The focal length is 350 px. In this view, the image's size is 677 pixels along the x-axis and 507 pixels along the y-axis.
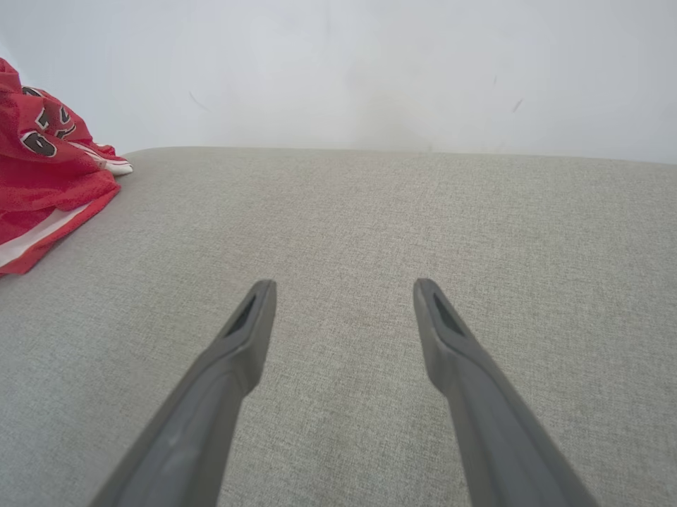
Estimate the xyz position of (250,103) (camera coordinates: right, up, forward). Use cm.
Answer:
(-15.4, 26.4, 61.3)

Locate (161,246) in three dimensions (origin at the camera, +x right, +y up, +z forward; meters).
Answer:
(-0.154, 0.006, 0.307)

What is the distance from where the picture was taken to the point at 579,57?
0.384 meters

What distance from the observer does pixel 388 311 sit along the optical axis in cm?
21.3

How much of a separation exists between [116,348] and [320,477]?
0.547 ft

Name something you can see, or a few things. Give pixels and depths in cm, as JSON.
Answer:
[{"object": "garment", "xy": [4, 169], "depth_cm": 32.7}]

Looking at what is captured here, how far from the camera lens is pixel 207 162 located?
1.469 feet

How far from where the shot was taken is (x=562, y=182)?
0.288 meters

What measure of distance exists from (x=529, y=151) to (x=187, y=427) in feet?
1.783

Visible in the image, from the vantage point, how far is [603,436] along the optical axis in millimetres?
147

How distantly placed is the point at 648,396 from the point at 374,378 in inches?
5.22

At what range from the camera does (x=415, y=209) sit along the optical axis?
0.284 m

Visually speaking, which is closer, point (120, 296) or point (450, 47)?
point (120, 296)

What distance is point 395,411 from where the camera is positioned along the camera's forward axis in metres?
0.174

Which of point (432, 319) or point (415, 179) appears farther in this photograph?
point (415, 179)

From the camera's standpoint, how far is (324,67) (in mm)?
516

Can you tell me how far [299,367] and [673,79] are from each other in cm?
51.0

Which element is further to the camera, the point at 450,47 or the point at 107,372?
the point at 450,47
